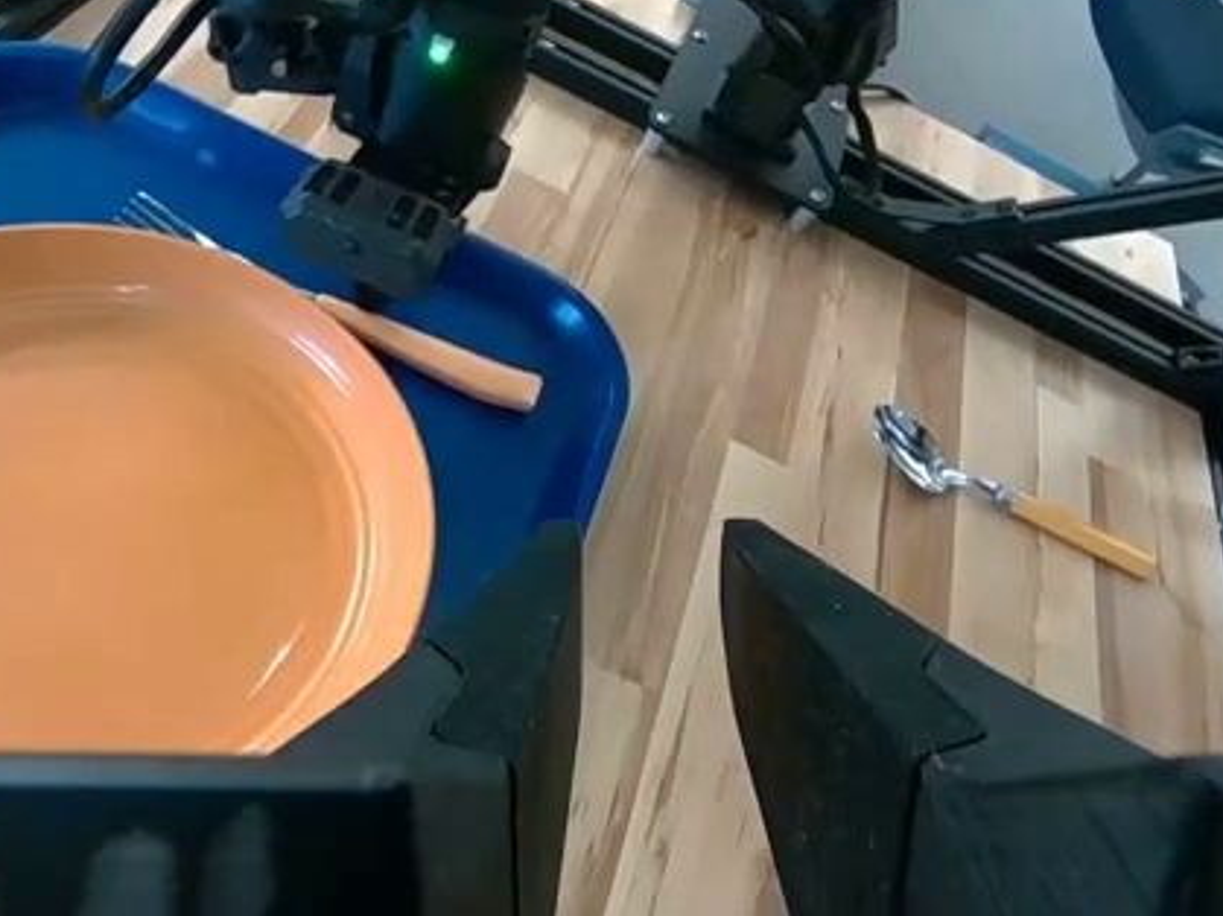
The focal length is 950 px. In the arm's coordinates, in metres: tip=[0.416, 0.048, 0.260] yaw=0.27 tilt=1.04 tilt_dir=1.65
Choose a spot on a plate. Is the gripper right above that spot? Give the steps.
Plate: pixel (33, 491)
Spot straight below the gripper: below the image
Error right in the image ≈ -0.141 m
Error up in the image ≈ 0.138 m
Image right, in the arm's axes = (cos(yaw), sin(yaw)) = (cos(0.27), sin(0.27)) = (0.964, 0.267)
Image up, in the arm's axes = (-sin(yaw), cos(yaw)) = (-0.267, 0.964)
Move = error right · image right + error up · image up = -0.141 · (0.964, 0.267) + 0.138 · (-0.267, 0.964) = (-0.173, 0.095) m
New position = tip + move = (0.416, 0.048) + (-0.173, 0.095) = (0.243, 0.143) m
Distance to move = √((-0.173)² + 0.095²) = 0.197 m
Lined up (within 0.02 m)? 0.197 ≥ 0.02, so no
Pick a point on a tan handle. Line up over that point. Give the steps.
Tan handle: pixel (500, 383)
Spot straight below the gripper: below the image
Error right in the image ≈ 0.031 m
Error up in the image ≈ 0.228 m
Image right, in the arm's axes = (cos(yaw), sin(yaw)) = (cos(0.27), sin(0.27)) = (0.964, 0.267)
Image up, in the arm's axes = (-sin(yaw), cos(yaw)) = (-0.267, 0.964)
Move = error right · image right + error up · image up = 0.031 · (0.964, 0.267) + 0.228 · (-0.267, 0.964) = (-0.031, 0.228) m
New position = tip + move = (0.416, 0.048) + (-0.031, 0.228) = (0.385, 0.276) m
Distance to move = √((-0.031)² + 0.228²) = 0.230 m
Lined up to begin with (within 0.02 m)? 0.230 ≥ 0.02, so no
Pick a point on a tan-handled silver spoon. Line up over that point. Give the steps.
Tan-handled silver spoon: pixel (903, 436)
Spot straight below the gripper: below the image
Error right in the image ≈ 0.257 m
Error up in the image ≈ 0.254 m
Image right, in the arm's axes = (cos(yaw), sin(yaw)) = (cos(0.27), sin(0.27)) = (0.964, 0.267)
Image up, in the arm's axes = (-sin(yaw), cos(yaw)) = (-0.267, 0.964)
Move = error right · image right + error up · image up = 0.257 · (0.964, 0.267) + 0.254 · (-0.267, 0.964) = (0.180, 0.313) m
New position = tip + move = (0.416, 0.048) + (0.180, 0.313) = (0.596, 0.361) m
Distance to move = √(0.180² + 0.313²) = 0.361 m
Lined up to begin with (within 0.02 m)? 0.361 ≥ 0.02, so no
